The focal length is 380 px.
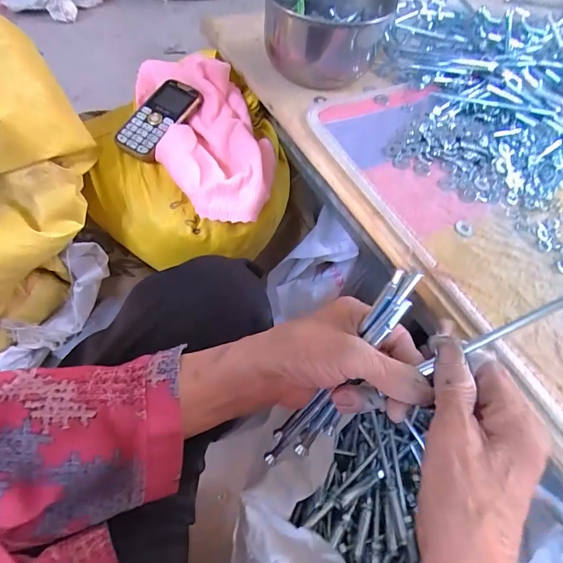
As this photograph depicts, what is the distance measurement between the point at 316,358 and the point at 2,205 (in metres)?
0.399

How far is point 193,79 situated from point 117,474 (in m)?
0.455

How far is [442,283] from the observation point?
13.95 inches

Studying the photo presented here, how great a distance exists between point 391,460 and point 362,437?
0.150ft

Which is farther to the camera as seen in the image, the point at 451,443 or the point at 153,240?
the point at 153,240

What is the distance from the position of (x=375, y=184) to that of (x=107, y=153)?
347 mm

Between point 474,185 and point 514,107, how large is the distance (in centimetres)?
15.2

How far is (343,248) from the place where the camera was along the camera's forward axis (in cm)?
54.9

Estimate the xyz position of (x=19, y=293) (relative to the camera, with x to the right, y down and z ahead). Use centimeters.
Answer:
(-33.7, 1.5, 47.9)

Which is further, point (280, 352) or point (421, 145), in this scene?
point (421, 145)

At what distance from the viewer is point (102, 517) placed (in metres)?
0.263

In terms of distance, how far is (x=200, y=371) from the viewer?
263 mm

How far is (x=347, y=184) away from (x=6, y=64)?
1.190 feet

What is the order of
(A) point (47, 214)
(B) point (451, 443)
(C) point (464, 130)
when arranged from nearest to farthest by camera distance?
(B) point (451, 443) < (A) point (47, 214) < (C) point (464, 130)

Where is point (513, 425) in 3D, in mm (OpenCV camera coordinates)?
(123, 77, 209)

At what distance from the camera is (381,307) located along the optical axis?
261mm

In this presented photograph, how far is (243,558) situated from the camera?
0.370 m

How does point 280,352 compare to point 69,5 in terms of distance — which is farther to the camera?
point 69,5

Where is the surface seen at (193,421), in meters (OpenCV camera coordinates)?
(-0.062, 0.098, 0.268)

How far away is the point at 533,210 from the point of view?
0.422 meters

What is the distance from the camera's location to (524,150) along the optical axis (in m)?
0.461

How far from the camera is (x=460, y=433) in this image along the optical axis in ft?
0.680

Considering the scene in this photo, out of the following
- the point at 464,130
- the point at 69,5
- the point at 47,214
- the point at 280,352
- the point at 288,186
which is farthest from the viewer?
the point at 69,5
